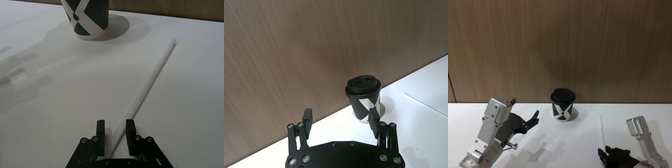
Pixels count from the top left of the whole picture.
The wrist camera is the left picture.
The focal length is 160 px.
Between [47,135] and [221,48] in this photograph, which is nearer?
[47,135]

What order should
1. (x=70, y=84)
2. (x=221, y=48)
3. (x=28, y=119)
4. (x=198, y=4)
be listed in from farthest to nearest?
1. (x=198, y=4)
2. (x=221, y=48)
3. (x=70, y=84)
4. (x=28, y=119)

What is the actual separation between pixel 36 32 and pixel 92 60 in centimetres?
15.9

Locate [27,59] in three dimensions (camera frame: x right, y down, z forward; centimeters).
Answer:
(-14.7, -4.2, 27.7)

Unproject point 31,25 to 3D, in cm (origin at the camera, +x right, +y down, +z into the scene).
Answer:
(-17.7, -12.8, 35.2)

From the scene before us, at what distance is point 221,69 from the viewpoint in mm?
228

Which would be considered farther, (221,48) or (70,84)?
(221,48)

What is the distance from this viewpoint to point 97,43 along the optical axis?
0.288m

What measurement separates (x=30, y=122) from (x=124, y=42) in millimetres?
191

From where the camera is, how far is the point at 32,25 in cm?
35.3

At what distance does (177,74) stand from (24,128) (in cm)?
21.2

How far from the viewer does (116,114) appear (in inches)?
7.72

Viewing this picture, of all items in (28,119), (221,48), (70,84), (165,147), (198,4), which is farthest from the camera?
(198,4)

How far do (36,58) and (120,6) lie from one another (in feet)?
0.672

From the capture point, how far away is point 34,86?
0.770 ft

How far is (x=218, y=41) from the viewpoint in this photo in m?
0.264

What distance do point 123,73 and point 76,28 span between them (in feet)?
0.390

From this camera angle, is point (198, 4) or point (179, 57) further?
point (198, 4)

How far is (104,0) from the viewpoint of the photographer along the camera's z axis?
0.248 meters

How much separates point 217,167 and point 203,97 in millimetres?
81

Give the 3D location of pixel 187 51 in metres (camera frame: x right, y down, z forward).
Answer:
(0.116, -0.049, 0.256)

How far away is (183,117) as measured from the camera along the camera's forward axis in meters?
0.188

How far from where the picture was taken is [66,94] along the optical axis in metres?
0.221
